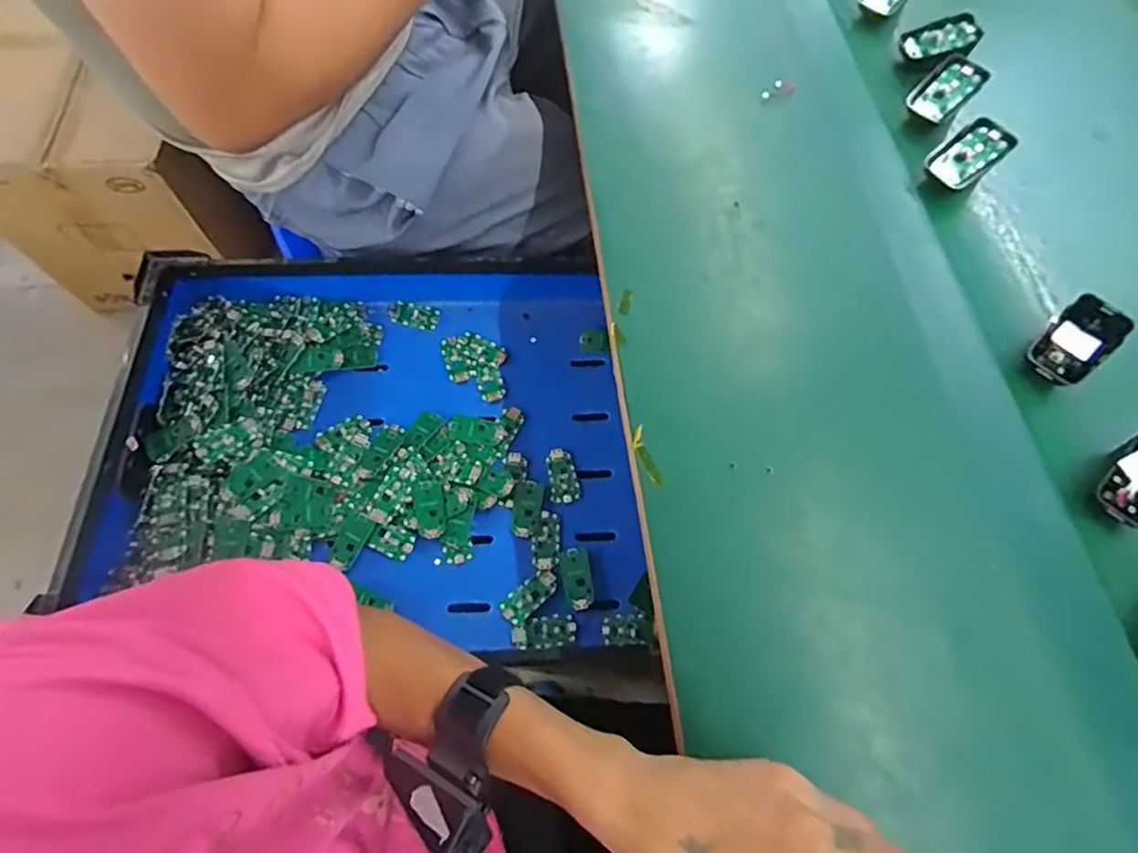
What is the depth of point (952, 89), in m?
0.557
